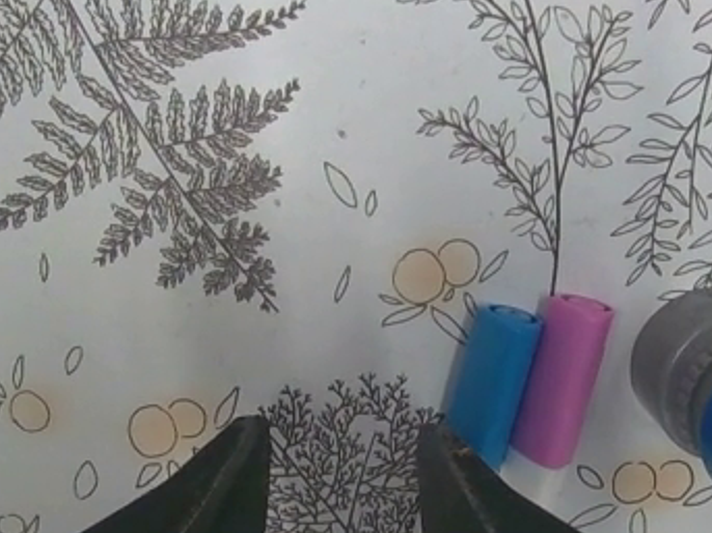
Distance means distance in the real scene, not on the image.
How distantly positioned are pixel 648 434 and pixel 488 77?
7.5cm

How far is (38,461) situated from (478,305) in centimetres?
9.2

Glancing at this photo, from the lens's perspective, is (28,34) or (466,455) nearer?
(466,455)

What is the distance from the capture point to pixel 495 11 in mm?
140

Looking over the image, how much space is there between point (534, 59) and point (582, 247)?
3.4cm

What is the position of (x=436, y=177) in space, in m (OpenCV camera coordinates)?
(0.014, -0.015, 0.146)

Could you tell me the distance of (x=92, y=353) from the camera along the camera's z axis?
15.3 centimetres

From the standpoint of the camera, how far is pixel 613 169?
0.478ft

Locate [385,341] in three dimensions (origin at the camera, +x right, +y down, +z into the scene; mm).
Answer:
(5, 14, 153)

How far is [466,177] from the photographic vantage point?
0.146m

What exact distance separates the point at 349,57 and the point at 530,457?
0.257ft

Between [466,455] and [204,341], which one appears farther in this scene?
[204,341]

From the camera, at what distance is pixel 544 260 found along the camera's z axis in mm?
149

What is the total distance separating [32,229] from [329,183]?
0.054 meters

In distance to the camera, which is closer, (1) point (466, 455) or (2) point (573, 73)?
(1) point (466, 455)

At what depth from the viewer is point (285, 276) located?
0.150m

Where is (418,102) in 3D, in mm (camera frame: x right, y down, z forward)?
(11, -28, 143)

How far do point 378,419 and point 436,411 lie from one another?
0.037 feet

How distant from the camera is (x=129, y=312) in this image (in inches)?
5.96

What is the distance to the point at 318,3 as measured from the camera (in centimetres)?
13.9

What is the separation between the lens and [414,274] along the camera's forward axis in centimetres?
15.0
